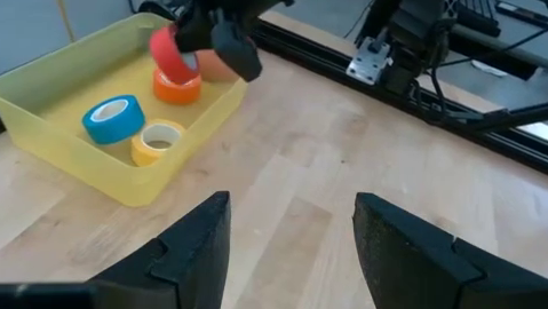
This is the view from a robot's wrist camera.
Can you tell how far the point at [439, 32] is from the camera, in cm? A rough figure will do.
Estimated at 54 centimeters.
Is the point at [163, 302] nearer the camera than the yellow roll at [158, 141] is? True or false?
True.
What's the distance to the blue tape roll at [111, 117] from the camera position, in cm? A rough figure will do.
Around 37 centimeters.
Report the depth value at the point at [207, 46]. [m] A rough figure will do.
Looks like 0.37 meters.
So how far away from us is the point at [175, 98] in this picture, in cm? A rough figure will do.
It's roughly 47 centimeters from the lens.
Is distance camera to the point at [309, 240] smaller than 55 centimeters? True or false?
True.
